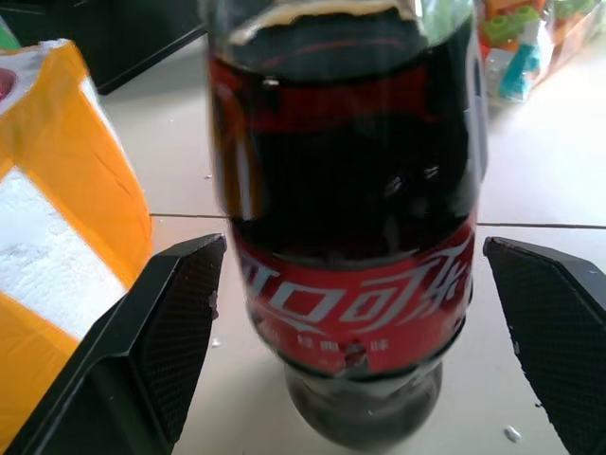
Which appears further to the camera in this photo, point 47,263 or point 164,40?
point 164,40

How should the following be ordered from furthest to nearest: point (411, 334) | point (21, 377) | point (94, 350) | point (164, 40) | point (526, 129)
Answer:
point (164, 40) → point (526, 129) → point (21, 377) → point (411, 334) → point (94, 350)

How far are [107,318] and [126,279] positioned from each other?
13.1 centimetres

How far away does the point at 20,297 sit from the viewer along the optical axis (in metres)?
0.122

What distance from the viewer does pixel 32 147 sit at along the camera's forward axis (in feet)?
0.435

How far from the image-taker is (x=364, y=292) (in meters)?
0.069

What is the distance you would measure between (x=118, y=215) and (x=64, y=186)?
0.117ft

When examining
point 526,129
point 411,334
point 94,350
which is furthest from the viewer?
point 526,129

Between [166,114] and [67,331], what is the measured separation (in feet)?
0.748

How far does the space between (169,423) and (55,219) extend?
10.8 centimetres

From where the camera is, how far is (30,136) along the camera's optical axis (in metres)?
0.132

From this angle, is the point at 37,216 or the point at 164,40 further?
the point at 164,40

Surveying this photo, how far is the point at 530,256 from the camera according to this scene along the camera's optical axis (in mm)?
80

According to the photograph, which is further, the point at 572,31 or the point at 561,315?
the point at 572,31

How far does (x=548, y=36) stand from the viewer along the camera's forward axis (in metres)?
0.246

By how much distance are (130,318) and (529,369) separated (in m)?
0.080

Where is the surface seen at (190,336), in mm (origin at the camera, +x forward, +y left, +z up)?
(75, 22, -22)

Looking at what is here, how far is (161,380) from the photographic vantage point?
63 millimetres

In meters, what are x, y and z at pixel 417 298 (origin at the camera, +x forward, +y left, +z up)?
(0.075, -0.024, -0.014)

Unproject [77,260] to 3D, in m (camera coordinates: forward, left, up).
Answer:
(0.150, 0.089, -0.013)

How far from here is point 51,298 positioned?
0.443 ft

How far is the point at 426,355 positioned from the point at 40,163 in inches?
5.63

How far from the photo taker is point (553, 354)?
2.82 inches
